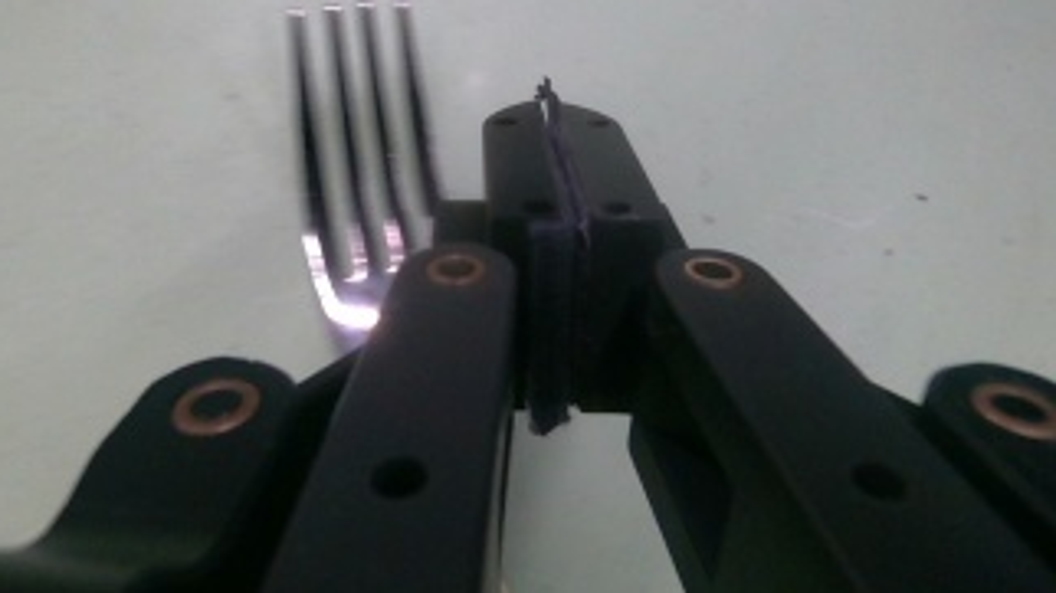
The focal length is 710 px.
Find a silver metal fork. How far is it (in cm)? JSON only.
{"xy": [365, 158], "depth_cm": 12.3}
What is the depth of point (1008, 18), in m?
0.173
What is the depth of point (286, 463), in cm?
6.3
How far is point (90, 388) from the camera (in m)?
0.105
